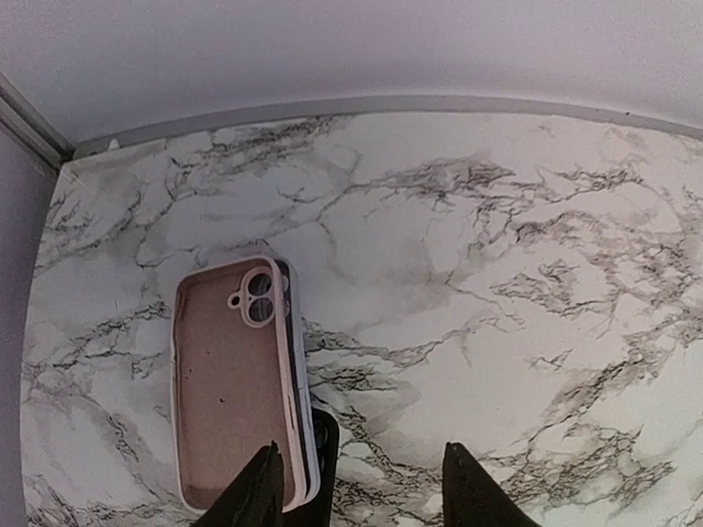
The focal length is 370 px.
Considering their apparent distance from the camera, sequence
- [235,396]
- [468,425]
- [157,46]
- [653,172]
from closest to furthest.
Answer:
[235,396]
[468,425]
[157,46]
[653,172]

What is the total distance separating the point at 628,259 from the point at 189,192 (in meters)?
0.362

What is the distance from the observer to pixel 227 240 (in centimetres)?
26.0

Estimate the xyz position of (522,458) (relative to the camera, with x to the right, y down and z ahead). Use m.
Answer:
(0.107, 0.122, 0.205)

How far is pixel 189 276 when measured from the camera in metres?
0.228

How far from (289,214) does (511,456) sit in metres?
0.228

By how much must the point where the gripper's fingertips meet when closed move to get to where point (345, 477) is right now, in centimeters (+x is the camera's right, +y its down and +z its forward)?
(-0.9, 7.5, 11.4)

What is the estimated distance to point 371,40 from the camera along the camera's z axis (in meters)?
0.256

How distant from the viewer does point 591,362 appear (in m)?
0.223

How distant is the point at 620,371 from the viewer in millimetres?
219

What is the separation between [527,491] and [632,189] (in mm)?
267

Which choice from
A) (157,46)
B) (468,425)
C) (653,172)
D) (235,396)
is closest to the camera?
(235,396)

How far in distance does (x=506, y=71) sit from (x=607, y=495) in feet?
1.165

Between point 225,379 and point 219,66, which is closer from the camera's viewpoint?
point 225,379

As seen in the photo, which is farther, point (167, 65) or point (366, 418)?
point (167, 65)

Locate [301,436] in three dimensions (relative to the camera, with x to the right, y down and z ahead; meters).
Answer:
(-0.030, 0.087, 0.181)

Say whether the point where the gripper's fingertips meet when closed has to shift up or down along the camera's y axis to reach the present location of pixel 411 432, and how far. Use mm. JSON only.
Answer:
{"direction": "down", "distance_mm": 47}

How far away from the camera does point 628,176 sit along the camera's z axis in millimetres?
272

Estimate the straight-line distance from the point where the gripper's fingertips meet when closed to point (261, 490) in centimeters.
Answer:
3.0

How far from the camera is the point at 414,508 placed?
0.199 meters

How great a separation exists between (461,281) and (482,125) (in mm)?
143

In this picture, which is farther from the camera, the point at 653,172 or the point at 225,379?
the point at 653,172

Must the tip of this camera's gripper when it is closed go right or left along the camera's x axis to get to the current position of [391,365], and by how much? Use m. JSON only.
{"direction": "right", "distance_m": 0.020}

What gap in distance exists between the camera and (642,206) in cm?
26.1

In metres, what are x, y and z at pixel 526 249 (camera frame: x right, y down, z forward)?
(0.123, -0.015, 0.251)

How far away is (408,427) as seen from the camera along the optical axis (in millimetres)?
216

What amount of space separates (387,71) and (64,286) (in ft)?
1.111
